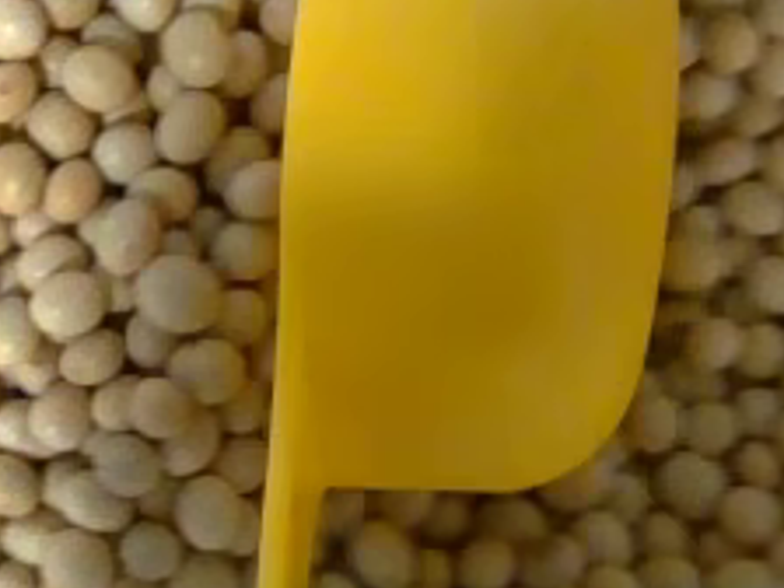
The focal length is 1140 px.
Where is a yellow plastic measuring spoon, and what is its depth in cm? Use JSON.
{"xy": [488, 1], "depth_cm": 9.6}
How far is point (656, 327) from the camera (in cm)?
12.2
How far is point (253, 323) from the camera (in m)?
0.114
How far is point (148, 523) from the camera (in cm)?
11.4
